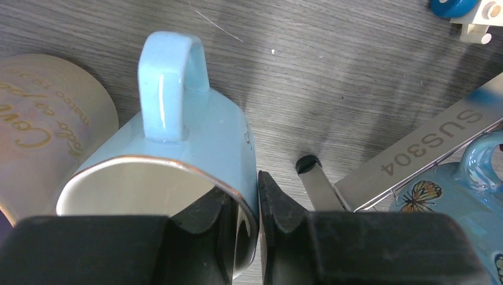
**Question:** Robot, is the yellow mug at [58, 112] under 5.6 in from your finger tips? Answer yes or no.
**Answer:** yes

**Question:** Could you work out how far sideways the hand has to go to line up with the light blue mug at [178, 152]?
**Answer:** 24 mm left

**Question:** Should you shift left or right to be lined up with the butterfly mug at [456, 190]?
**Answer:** right

